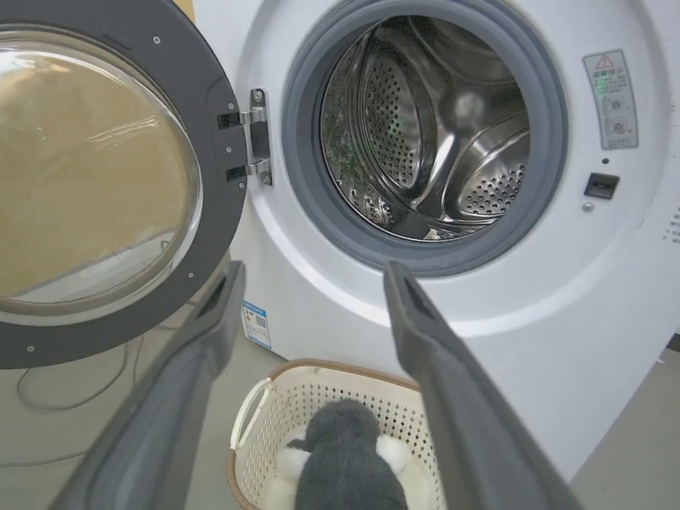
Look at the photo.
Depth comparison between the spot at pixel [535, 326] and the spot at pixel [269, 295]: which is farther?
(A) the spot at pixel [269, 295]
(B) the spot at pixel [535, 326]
(A) the spot at pixel [269, 295]
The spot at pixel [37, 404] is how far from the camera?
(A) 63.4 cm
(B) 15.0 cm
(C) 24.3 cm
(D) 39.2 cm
(A) 63.4 cm
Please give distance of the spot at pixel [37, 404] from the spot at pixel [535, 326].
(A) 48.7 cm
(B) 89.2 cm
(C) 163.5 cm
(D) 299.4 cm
(B) 89.2 cm
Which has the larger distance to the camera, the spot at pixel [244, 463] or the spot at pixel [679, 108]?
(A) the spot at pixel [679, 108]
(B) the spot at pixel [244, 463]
(B) the spot at pixel [244, 463]
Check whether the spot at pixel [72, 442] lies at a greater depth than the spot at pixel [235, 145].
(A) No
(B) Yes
(B) Yes
